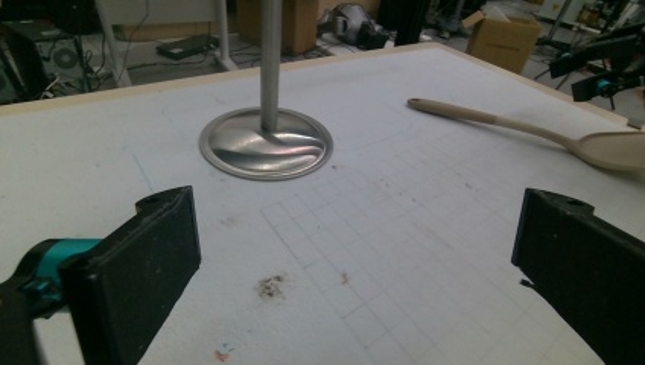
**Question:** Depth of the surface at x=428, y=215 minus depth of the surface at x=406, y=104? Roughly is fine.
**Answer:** -181 mm

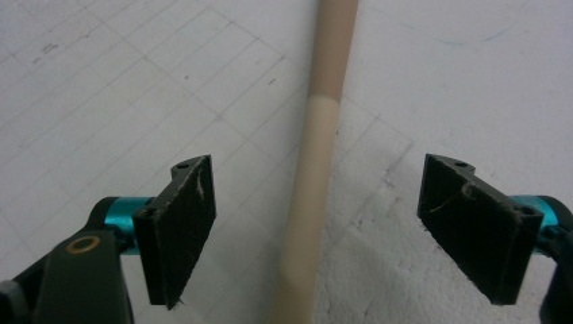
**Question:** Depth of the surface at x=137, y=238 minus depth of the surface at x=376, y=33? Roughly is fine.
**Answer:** -97 mm

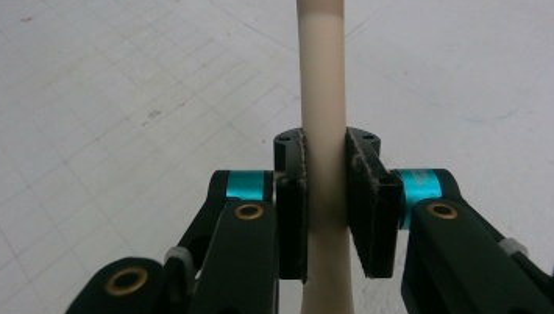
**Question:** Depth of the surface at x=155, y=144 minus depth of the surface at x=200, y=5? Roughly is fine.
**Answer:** -79 mm

